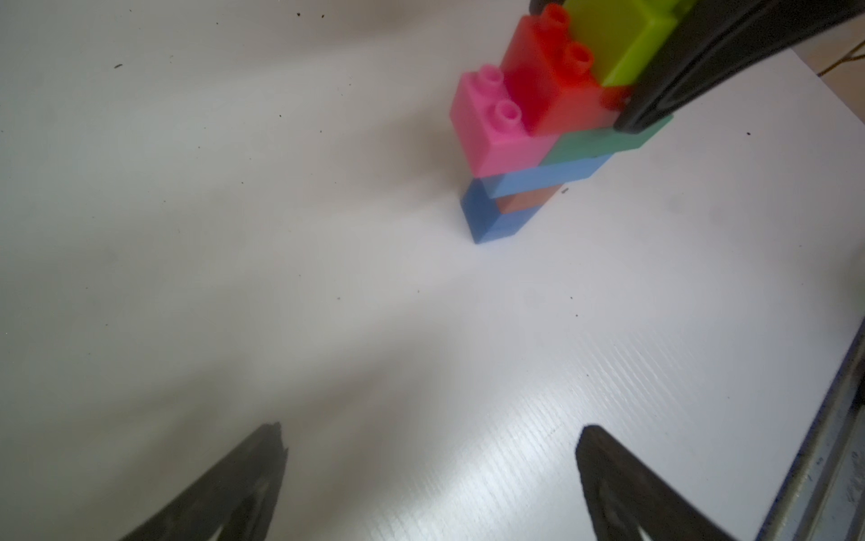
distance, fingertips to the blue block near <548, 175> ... 4.4 inches
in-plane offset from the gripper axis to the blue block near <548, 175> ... right: 2.1 inches, up: 2.4 inches
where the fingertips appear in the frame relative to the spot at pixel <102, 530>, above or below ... above
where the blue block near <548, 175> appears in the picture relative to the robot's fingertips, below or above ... above
